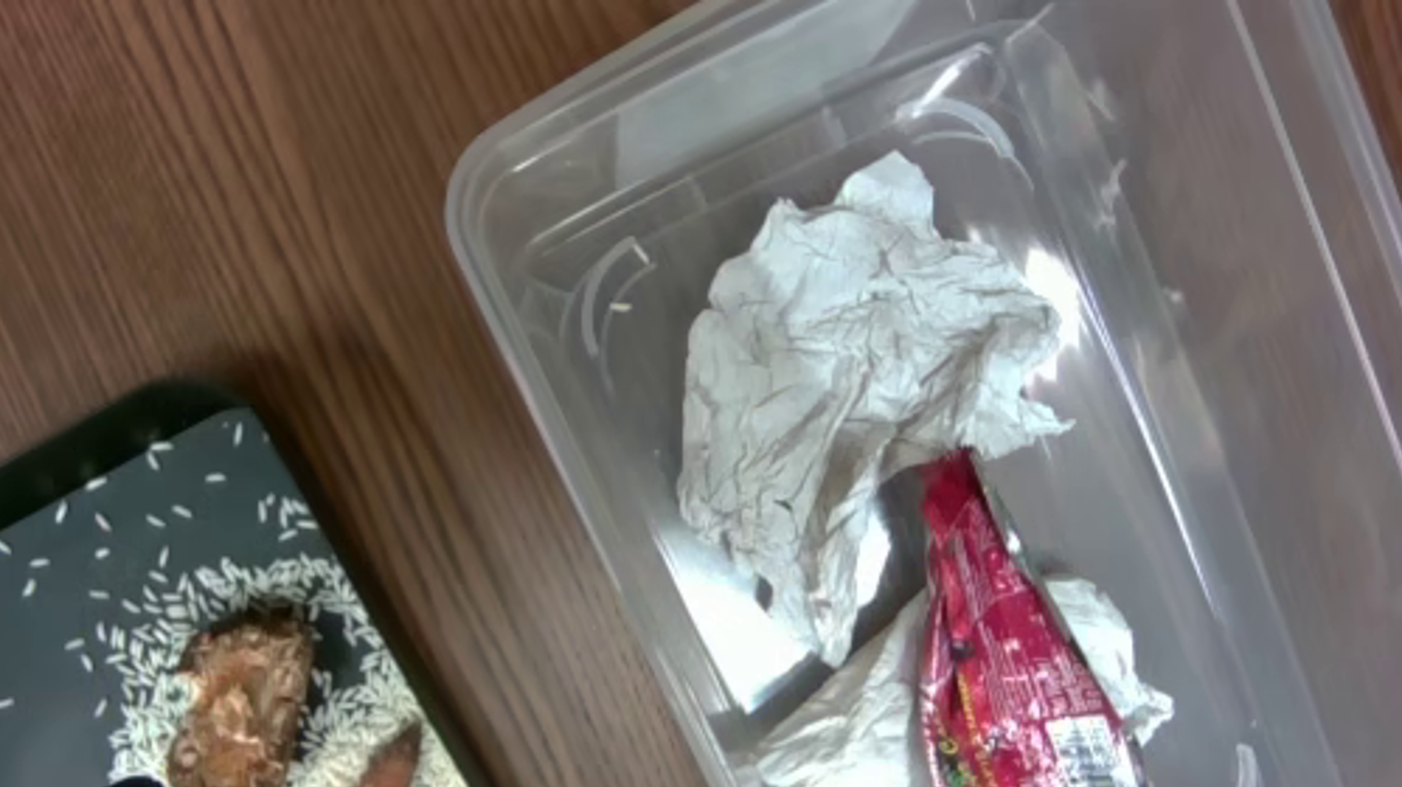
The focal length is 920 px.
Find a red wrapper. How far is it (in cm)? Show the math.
Position in the image: (1024, 735)
Edge pixels: (921, 695), (1079, 655)
Apparent size = sqrt((1079 - 921)^2 + (695 - 655)^2) = 163 px
Actual size: about 4.7 cm
Distance from the camera = focal length * actual size / apparent size = 920 * 4.7 / 163 = 26.5 cm
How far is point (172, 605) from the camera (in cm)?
29.7
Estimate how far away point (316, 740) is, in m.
0.303
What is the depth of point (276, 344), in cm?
29.2
